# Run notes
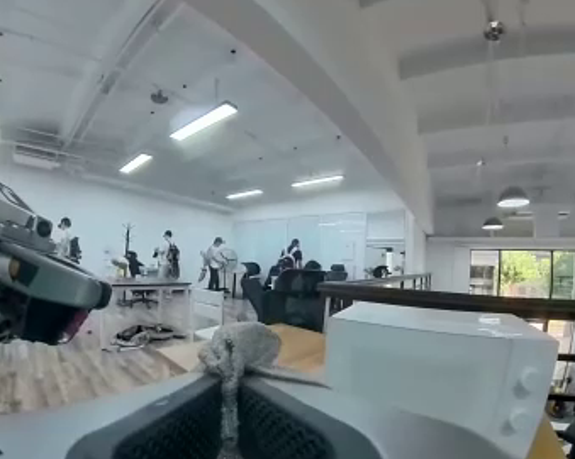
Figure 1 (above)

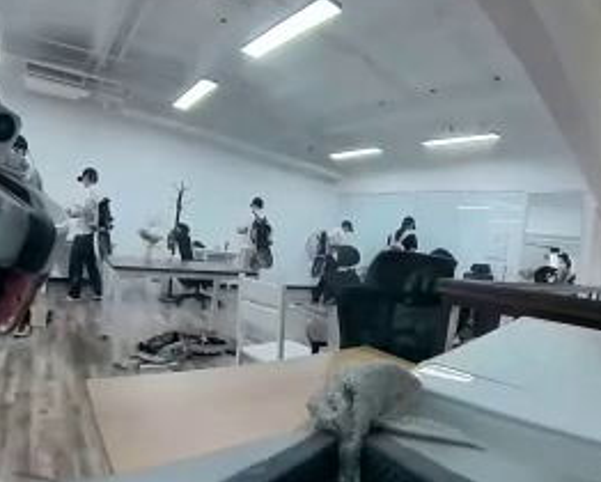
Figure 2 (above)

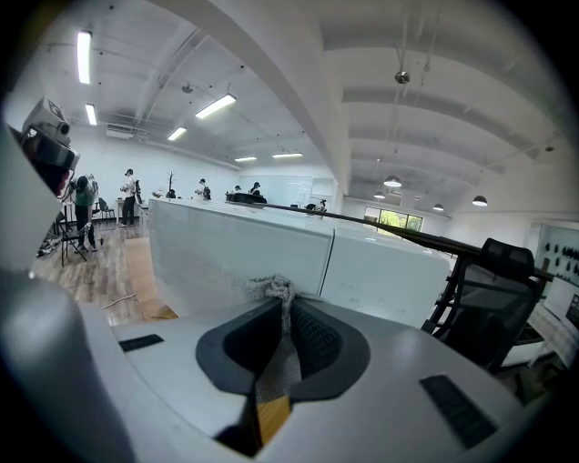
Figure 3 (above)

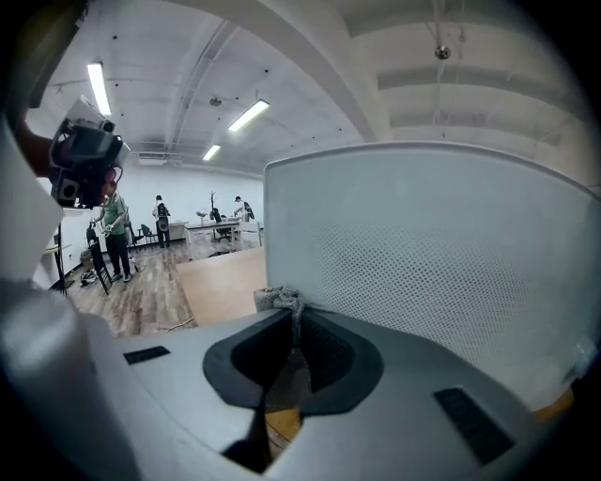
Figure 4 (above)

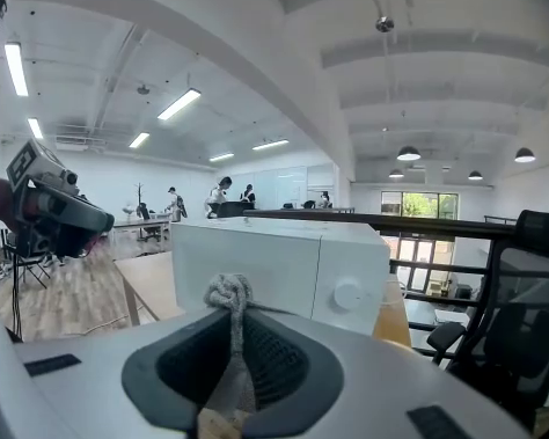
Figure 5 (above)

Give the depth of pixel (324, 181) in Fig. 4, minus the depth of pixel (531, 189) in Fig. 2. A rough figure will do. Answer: -4.5 m
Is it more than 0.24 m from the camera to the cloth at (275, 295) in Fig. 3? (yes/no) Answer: no
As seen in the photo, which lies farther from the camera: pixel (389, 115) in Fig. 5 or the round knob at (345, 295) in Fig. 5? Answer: pixel (389, 115) in Fig. 5
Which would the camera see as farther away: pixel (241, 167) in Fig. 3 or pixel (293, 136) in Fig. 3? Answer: pixel (241, 167) in Fig. 3
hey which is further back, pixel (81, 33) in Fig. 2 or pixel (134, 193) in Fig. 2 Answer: pixel (134, 193) in Fig. 2
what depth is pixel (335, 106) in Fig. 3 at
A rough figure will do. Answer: 2.1 m
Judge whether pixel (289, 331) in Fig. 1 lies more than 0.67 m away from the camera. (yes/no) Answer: yes
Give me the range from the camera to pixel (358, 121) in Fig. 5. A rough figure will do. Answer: 4.4 m
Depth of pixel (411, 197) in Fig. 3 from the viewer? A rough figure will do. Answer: 4.7 m
